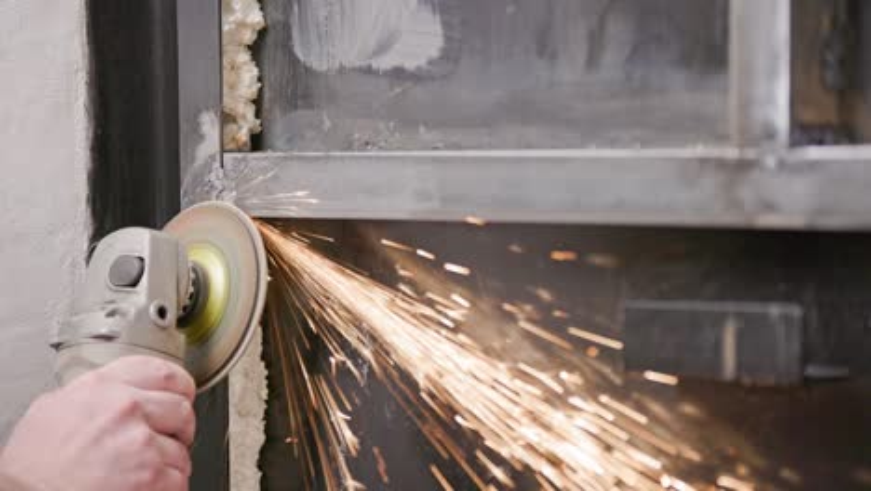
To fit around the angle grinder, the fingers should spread 11 cm.
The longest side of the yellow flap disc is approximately 12 cm.
